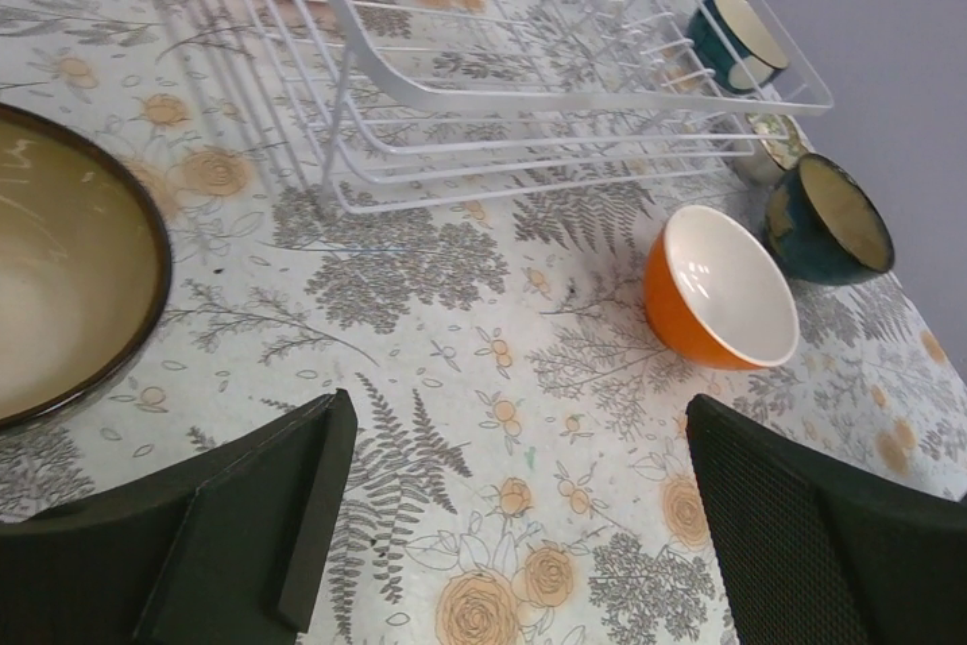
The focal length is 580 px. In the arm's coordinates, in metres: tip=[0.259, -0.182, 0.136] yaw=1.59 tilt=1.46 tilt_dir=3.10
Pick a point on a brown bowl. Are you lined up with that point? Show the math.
Brown bowl: at (33, 267)
Spot straight below the gripper: (364, 512)
Error right in the picture ≈ -0.137 m
Error up in the picture ≈ 0.063 m
Picture right, in the arm's axes = (cos(yaw), sin(yaw)) = (cos(1.59), sin(1.59)) = (-0.019, 1.000)
Picture up, in the arm's axes = (-sin(yaw), cos(yaw)) = (-1.000, -0.019)
Move = error right · picture right + error up · picture up = -0.137 · (-0.019, 1.000) + 0.063 · (-1.000, -0.019) = (-0.060, -0.138) m
New position = tip + move = (0.259, -0.182) + (-0.060, -0.138) = (0.199, -0.320) m
Distance to move = √((-0.060)² + (-0.138)²) = 0.150 m
Lined up (within 0.02 m)? 0.150 ≥ 0.02, so no
